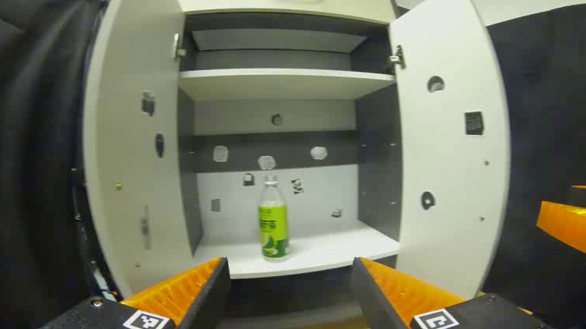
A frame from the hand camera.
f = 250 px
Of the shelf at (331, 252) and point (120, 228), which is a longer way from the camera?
It would be the shelf at (331, 252).
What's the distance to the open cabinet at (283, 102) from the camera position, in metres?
I'd estimate 0.687 m.
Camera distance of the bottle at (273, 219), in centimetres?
About 48.7 cm from the camera.
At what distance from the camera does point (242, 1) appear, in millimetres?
It's 392 mm away.
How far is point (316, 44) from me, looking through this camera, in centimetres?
Around 61.9 cm.
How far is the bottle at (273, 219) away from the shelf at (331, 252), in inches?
6.6 in
